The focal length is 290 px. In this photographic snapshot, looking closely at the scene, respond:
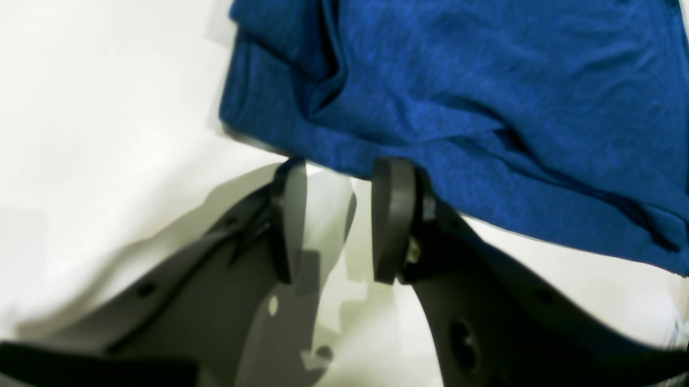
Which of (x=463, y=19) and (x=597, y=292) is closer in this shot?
(x=463, y=19)

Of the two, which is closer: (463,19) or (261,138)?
(261,138)

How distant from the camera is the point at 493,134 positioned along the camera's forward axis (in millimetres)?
163

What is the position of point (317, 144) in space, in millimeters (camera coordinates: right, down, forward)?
(-14, -22, 122)

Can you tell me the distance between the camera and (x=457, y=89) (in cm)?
14.5

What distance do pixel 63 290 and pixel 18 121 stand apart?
0.049 meters

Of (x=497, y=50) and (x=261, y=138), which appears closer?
(x=261, y=138)

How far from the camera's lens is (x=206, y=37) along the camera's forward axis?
9.9 centimetres

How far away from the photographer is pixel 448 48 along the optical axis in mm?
147

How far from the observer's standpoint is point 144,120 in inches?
3.62

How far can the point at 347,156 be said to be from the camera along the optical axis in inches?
5.05

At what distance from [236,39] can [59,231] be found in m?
0.082

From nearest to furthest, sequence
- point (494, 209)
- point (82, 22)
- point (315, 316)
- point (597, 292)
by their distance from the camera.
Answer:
point (82, 22)
point (315, 316)
point (494, 209)
point (597, 292)

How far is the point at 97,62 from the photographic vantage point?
86 millimetres

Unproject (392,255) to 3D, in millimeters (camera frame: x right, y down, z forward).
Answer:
(13, 19, 93)

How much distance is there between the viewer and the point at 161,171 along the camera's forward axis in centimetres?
9.4

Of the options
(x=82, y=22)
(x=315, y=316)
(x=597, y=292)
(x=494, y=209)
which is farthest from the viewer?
(x=597, y=292)

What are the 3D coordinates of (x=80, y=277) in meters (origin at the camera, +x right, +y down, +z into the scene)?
(-0.080, 0.024, 0.086)

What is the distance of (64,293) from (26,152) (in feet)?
0.136

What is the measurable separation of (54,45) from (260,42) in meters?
0.060

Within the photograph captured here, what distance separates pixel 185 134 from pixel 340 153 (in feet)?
0.193

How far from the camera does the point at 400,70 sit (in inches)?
5.35

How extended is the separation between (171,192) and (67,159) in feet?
0.092
